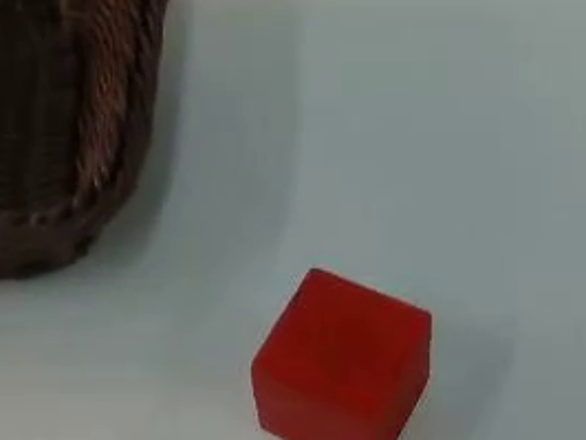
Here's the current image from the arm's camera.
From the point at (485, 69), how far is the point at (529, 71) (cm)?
Roughly 2.0 cm.
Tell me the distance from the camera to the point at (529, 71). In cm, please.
Roughly 61.2 cm.
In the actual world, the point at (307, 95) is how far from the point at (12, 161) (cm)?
Roughly 13.1 cm.
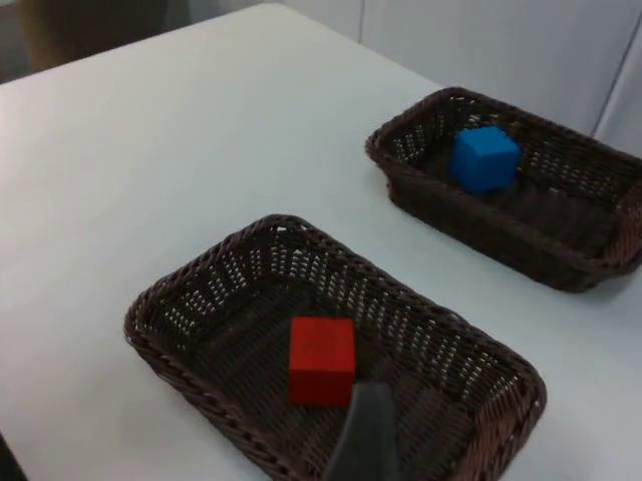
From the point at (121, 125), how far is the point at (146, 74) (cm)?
Roughly 13.6 cm.
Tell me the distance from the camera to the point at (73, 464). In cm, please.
Roughly 45.3 cm.
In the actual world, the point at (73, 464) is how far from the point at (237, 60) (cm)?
Roughly 65.0 cm.
